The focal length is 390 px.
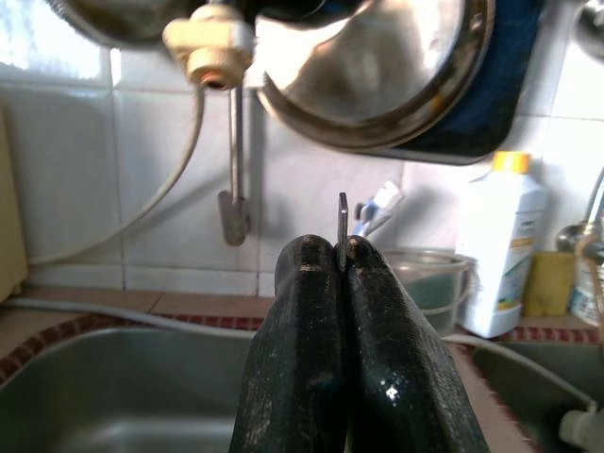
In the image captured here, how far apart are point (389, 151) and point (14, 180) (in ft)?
1.573

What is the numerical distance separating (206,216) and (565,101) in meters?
0.496

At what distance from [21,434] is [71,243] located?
8.96 inches

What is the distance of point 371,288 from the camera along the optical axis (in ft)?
0.238

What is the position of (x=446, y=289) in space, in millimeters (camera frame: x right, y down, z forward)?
(163, 74, 433)

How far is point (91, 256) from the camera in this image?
0.510 meters

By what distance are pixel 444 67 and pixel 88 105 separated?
1.372ft

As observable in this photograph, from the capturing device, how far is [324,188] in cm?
50.3

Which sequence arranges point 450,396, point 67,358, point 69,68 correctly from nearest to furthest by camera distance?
point 450,396 < point 67,358 < point 69,68

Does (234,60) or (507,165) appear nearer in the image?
(234,60)

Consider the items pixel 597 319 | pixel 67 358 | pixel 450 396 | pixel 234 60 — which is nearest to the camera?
pixel 450 396

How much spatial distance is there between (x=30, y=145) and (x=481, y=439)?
0.573 meters

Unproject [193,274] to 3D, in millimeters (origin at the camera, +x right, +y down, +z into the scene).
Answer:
(-154, 69, 525)

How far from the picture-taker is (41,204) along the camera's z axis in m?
0.488

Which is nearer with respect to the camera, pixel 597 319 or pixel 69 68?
pixel 69 68

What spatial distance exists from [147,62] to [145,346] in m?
0.344

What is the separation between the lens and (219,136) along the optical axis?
0.477m

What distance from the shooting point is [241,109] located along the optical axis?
0.450m

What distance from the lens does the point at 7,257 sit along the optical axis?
0.445 metres

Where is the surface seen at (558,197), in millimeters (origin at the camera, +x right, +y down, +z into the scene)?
(352, -37, 521)

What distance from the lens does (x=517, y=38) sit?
0.416m

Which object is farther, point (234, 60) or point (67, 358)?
point (67, 358)

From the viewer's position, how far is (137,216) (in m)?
0.480
